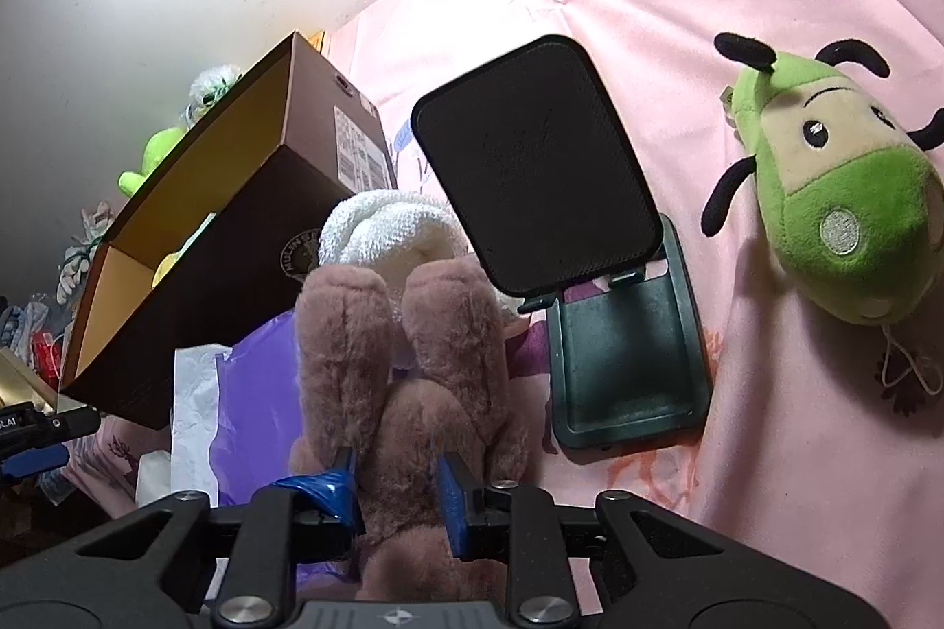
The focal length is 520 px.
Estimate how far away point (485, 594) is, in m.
0.168
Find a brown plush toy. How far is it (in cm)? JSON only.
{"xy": [452, 405], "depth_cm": 19.1}
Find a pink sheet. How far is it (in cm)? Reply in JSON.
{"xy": [807, 466], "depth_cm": 14.1}
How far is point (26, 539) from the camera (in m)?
1.027
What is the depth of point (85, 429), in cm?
28.3
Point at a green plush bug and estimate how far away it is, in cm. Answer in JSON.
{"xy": [814, 126], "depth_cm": 12.3}
